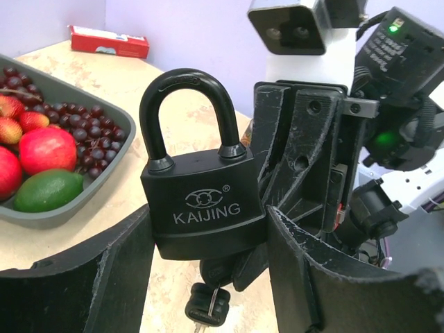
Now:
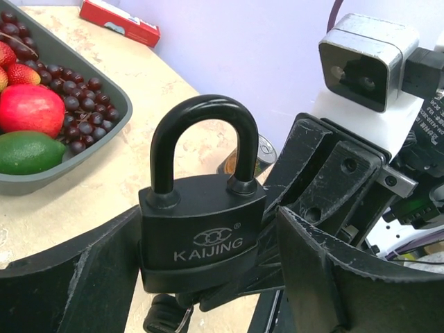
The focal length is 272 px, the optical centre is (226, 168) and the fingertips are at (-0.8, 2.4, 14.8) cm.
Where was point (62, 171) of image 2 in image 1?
[86, 197]
